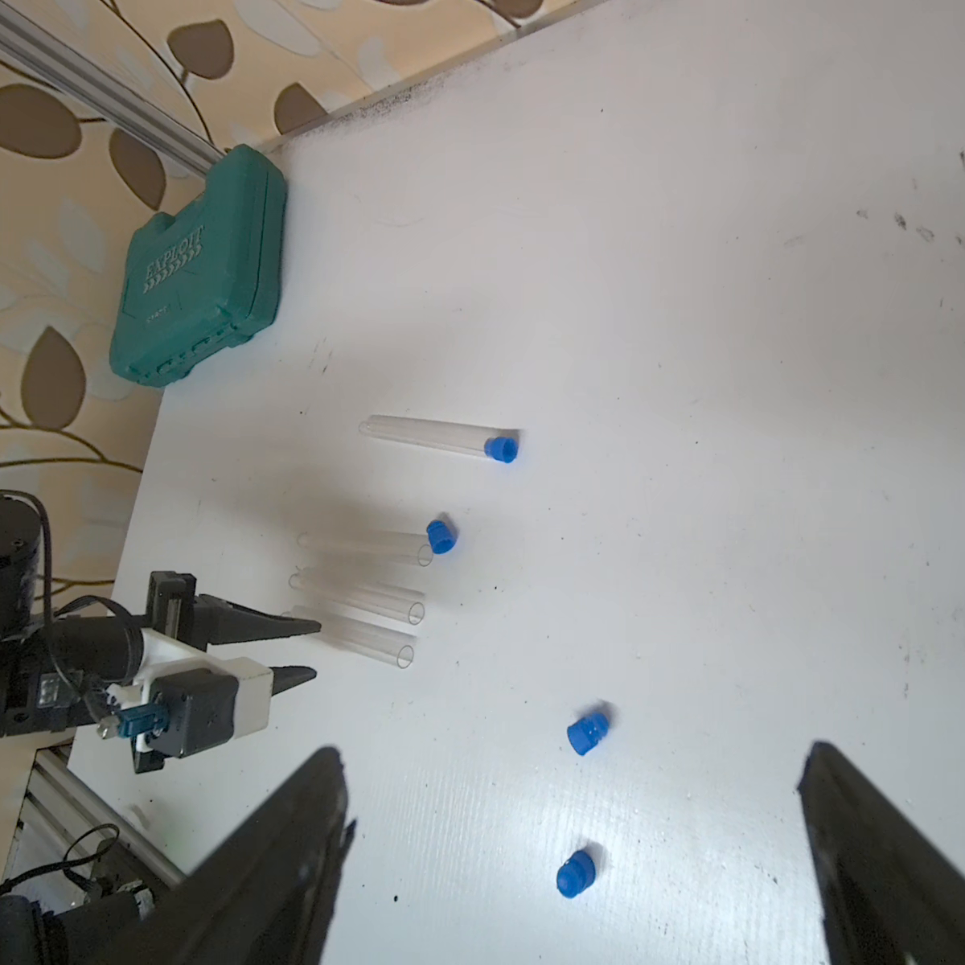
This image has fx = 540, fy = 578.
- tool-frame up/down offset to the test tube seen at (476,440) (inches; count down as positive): 2.7
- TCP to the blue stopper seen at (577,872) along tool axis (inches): 4.1
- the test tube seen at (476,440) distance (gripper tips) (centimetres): 31.7
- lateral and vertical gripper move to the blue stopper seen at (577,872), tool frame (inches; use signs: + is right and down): 0.3, 8.5
